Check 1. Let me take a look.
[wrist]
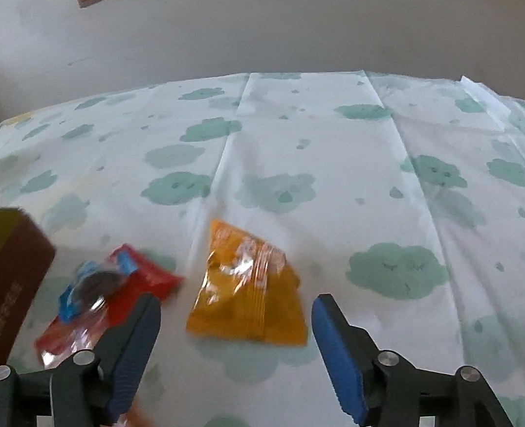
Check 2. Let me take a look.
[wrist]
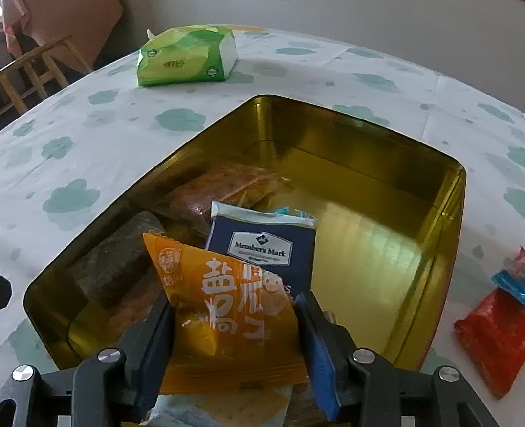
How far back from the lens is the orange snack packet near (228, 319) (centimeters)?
9.3 centimetres.
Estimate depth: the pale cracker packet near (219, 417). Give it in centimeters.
9.7 centimetres.
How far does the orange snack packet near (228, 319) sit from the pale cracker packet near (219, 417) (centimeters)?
4.5 centimetres.
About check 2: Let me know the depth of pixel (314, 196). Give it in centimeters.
22.9 centimetres.
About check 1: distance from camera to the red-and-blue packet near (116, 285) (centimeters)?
16.7 centimetres.
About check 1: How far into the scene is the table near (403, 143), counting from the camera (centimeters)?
27.8 centimetres.
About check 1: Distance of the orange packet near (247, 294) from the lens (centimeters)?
15.2 centimetres.
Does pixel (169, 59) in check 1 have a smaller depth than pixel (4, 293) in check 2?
No.
